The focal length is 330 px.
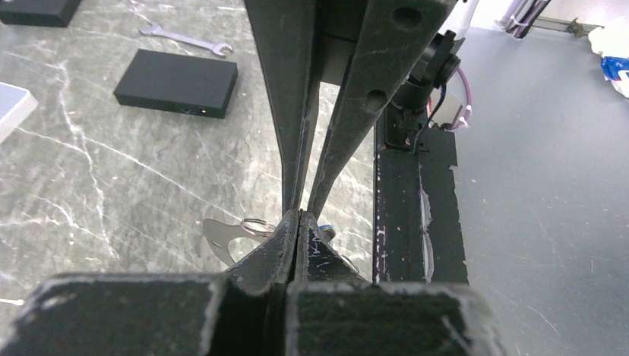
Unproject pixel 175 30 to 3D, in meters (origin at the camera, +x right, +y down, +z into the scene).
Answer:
(-0.251, -0.266, 0.588)

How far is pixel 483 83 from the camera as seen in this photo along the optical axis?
59.5 cm

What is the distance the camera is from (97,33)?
22.27 inches

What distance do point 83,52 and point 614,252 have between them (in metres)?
0.86

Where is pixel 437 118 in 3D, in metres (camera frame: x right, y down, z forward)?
(0.202, -0.097, 0.536)

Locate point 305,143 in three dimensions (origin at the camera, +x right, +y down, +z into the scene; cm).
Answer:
(-0.4, -1.4, 13.5)

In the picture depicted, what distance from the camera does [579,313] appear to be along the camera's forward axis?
0.40m

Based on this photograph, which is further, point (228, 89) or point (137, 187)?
point (228, 89)

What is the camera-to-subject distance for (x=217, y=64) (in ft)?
1.71

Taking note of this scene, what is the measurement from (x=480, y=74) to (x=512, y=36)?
165 mm

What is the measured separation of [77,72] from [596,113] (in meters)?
0.89

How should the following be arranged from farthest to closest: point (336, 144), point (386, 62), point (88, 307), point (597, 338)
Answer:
point (597, 338), point (336, 144), point (386, 62), point (88, 307)

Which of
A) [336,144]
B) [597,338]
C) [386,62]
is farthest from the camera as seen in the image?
[597,338]

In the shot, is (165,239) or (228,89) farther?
(228,89)

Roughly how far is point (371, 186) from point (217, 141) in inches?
9.10

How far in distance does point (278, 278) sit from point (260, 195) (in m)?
0.37

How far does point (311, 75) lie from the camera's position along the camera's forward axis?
0.11 metres

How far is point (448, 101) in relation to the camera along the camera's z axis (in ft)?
1.83

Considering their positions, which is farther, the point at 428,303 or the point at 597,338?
the point at 597,338

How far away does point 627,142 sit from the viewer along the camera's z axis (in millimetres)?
556

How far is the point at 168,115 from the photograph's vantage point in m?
0.49

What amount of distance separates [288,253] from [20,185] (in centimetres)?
48.5

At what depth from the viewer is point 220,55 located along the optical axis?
0.56 metres
